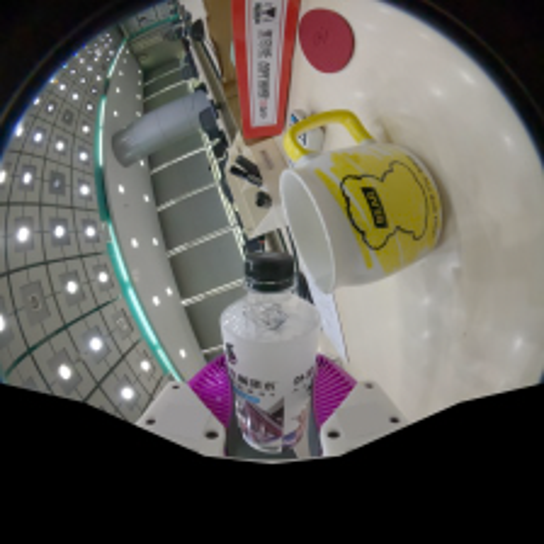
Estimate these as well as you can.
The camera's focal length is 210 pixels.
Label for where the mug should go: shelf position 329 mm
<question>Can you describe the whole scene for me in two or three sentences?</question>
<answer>A clear plastic bottle with a black cap is between the purple fingers of a gripper, near a white and yellow mug on a pale tabletop. A red and white box-like item with printed text and a flat, round red object are also on the table. In the background is a large indoor room with many ceiling lights.</answer>
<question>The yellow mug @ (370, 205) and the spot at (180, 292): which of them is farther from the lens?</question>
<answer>That would be the spot at (180, 292).</answer>
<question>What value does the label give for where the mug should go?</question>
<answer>The label gives 329 mm.</answer>
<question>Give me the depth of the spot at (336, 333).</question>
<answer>The camera is 0.49 m from the spot at (336, 333).</answer>
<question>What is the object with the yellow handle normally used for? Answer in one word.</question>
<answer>Drinking</answer>
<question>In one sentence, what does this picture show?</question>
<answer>It shows a wide-angle view of a gripper at a white table with a bottle, a white and yellow mug and a few other items, inside a brightly lit room.</answer>
